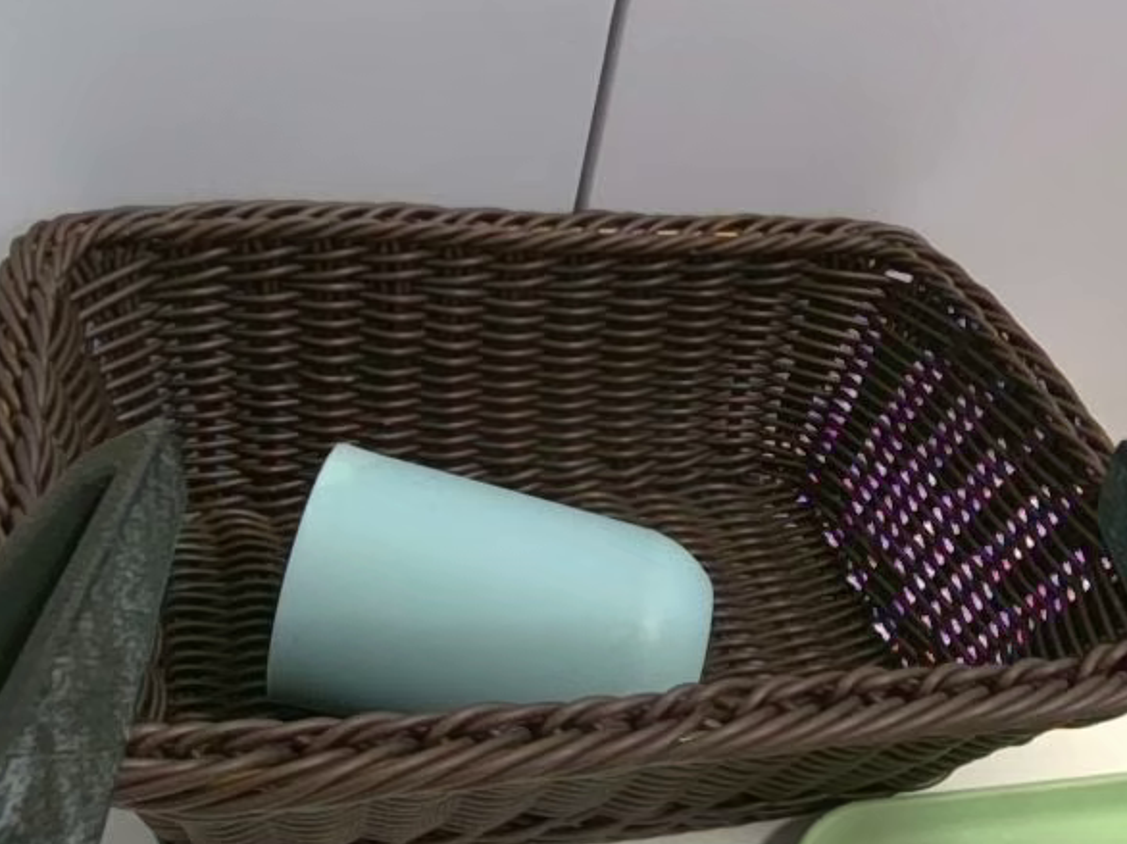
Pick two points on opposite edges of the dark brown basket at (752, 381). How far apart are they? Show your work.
Real size ≈ 18.6 cm
Edge pixels: (526, 214), (583, 840)
Size in the image = √((583 − 526)² + (840 − 214)²) = 629 px
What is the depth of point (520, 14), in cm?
34.5
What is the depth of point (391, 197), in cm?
37.5
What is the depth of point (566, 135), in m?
0.38
